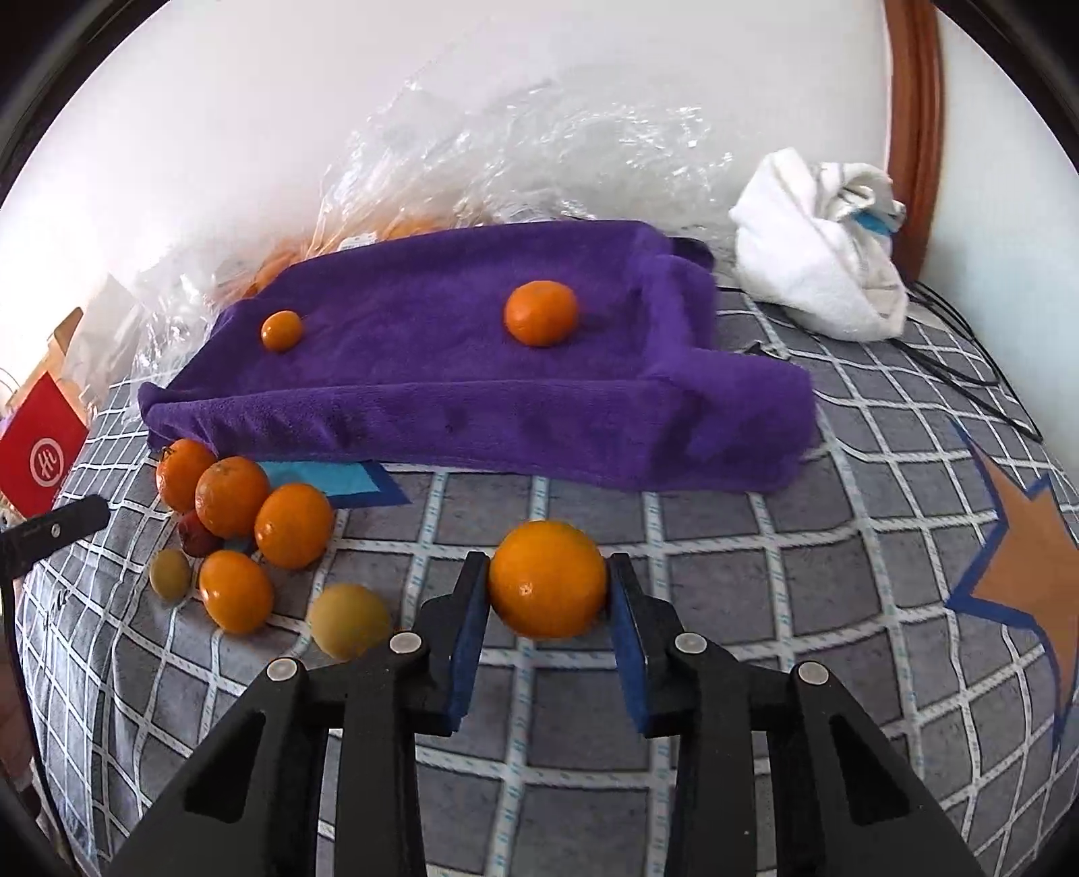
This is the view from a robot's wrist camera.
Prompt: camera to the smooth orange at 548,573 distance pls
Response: 9.9 cm.

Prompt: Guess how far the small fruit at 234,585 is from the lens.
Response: 11.8 cm.

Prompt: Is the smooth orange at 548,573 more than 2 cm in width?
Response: Yes.

